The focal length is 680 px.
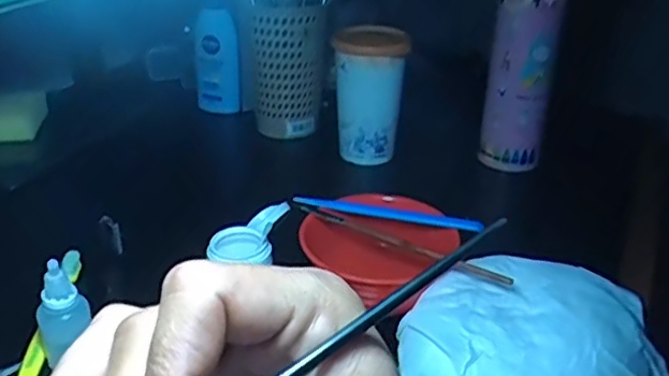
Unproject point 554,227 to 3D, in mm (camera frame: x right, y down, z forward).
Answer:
(268, 48, 829)

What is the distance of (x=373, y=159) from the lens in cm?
69.0

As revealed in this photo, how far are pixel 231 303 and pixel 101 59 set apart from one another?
788 millimetres

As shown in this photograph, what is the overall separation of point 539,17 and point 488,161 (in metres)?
0.153

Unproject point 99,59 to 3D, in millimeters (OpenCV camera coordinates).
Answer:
(-308, -168, 891)

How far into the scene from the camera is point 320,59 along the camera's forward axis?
0.750 metres

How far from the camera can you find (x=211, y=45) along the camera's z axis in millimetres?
770

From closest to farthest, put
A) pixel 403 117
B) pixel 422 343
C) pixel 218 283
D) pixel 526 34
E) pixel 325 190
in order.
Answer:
pixel 218 283
pixel 422 343
pixel 526 34
pixel 325 190
pixel 403 117

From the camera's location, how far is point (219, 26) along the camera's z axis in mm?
754

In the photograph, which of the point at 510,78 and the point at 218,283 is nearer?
the point at 218,283

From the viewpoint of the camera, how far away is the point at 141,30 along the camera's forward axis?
84.5cm

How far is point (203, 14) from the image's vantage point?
0.750 metres

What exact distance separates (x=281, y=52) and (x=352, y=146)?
12.1 centimetres

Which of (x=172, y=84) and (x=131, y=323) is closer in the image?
(x=131, y=323)

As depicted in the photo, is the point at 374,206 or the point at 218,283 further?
the point at 374,206

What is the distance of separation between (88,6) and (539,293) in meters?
0.674

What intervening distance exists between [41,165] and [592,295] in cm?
51.0

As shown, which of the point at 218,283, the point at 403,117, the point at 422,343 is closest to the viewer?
the point at 218,283

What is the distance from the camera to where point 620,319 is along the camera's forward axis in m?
0.432

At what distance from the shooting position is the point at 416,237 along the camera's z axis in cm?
49.7

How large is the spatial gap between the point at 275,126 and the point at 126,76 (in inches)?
10.48

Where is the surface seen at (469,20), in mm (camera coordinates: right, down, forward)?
(140, -173, 706)

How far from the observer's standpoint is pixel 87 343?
0.200 m
